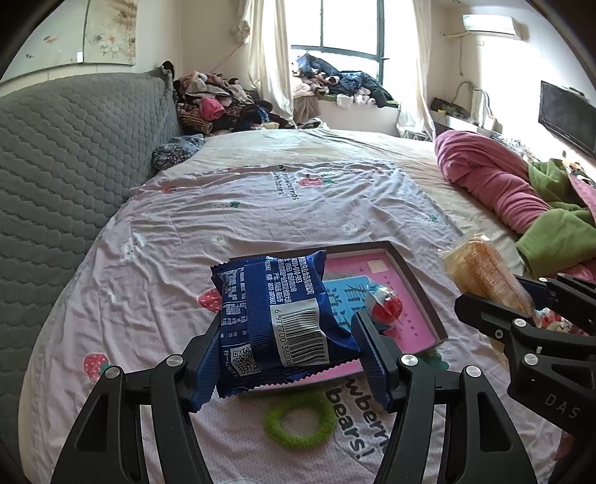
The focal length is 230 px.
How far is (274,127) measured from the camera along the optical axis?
1634mm

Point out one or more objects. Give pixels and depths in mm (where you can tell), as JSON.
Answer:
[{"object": "grey quilted headboard", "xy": [75, 148]}, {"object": "bed", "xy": [298, 208], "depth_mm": 541}, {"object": "blue packet", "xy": [275, 317], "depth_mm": 98}, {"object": "air conditioner", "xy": [491, 26]}, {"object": "bright curtained window", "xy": [350, 33]}]

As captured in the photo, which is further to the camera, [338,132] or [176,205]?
[338,132]

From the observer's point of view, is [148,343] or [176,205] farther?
[176,205]

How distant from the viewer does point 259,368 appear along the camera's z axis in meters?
0.092

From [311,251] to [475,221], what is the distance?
22.51 inches

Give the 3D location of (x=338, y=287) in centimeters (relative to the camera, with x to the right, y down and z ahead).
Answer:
(7.3, 5.3, 37.6)

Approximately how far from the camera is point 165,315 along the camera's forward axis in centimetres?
32.6

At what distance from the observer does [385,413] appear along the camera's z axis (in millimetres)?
220

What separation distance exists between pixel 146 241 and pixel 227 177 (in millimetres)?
340

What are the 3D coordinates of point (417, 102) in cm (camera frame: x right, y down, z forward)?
(142.1, -175.7, 193.7)

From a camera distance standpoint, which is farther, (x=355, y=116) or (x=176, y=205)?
(x=355, y=116)

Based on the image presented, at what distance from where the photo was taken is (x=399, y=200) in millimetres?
586

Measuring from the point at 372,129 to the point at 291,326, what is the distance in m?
2.992

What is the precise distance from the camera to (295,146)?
103.0cm

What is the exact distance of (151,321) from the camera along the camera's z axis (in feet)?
1.034

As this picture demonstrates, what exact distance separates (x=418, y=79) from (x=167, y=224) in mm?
2930

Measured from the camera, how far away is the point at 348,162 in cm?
81.5
